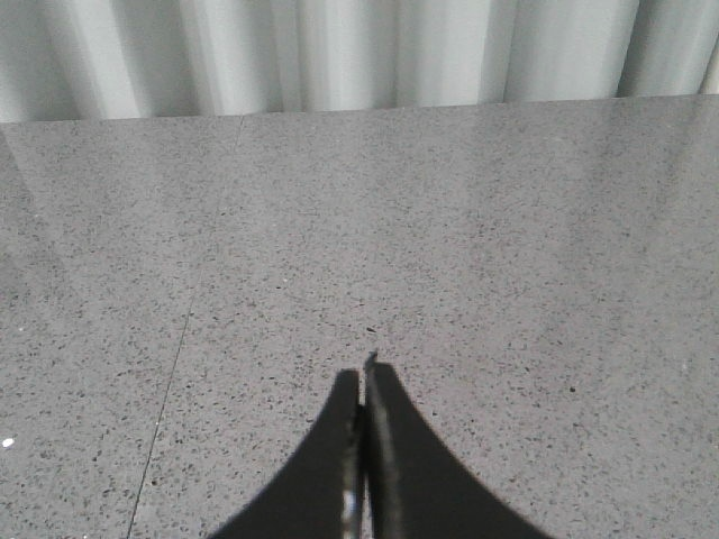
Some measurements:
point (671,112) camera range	62.9 centimeters
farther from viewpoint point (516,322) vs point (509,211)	Point (509,211)
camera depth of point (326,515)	6.5 centimeters
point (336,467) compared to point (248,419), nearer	Point (336,467)
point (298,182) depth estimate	52.1 centimeters
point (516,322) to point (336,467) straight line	31.5 centimeters
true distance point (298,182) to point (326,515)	46.9 centimeters
